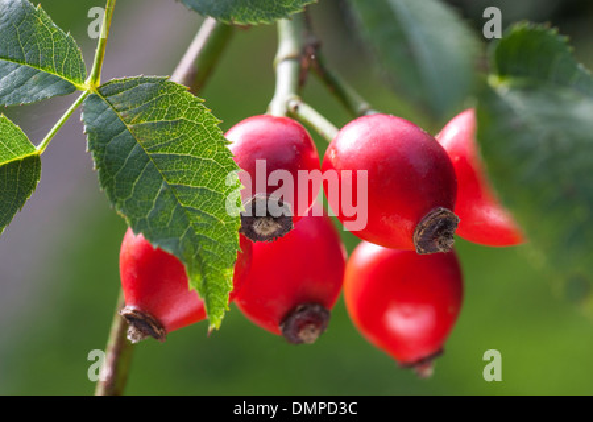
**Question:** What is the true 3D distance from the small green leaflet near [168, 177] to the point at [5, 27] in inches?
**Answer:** 1.0in

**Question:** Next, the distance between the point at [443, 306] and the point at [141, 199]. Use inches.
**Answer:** 2.4in

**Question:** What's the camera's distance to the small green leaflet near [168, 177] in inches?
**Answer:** 4.6in

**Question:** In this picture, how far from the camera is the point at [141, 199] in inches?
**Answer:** 4.5in

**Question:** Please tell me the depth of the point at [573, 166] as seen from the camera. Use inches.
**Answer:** 3.6in

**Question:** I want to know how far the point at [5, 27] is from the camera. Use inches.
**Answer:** 4.8in

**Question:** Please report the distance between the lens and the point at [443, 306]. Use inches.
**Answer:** 6.3in

